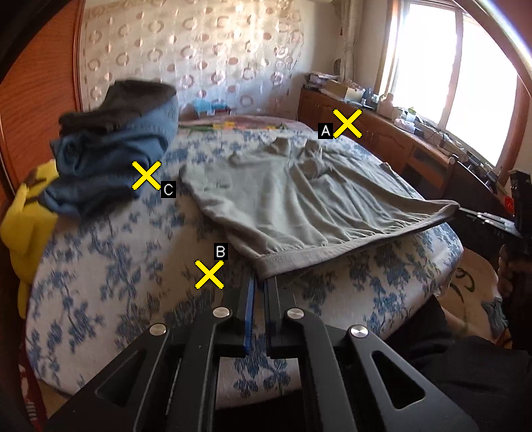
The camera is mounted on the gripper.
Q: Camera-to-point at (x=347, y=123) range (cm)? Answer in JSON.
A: {"value_cm": 150.1}
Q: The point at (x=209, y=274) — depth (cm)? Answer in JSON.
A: {"value_cm": 17.4}
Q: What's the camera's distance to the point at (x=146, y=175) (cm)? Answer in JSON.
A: {"value_cm": 23.6}
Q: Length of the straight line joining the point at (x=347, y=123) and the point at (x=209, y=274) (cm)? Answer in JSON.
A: {"value_cm": 178.1}
